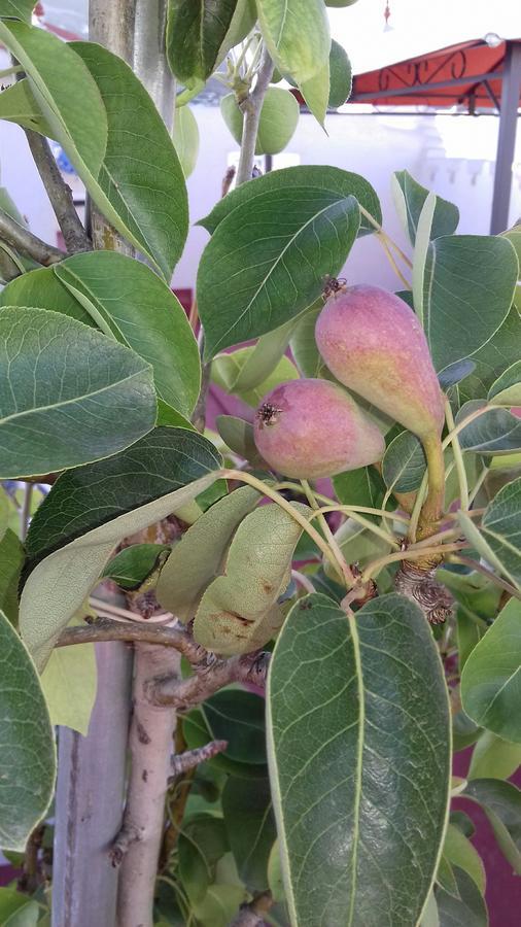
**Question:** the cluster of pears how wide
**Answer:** 2.3 inches

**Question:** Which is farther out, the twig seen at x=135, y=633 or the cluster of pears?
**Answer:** the twig

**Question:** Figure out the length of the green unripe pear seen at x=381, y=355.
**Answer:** 1.9 inches

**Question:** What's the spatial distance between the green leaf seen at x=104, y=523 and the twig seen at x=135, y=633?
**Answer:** 3.6 inches

